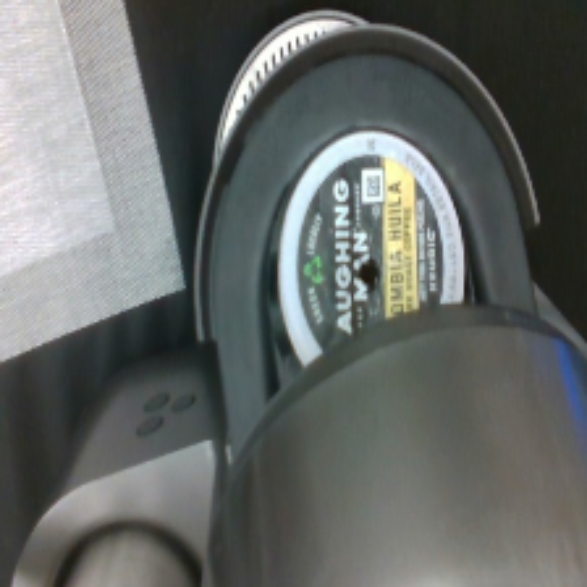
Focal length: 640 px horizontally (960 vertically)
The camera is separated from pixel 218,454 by 0.35 meters.
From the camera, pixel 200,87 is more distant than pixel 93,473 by 0.08 meters.
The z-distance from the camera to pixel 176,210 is 0.46 meters.
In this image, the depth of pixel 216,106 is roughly 0.45 meters.
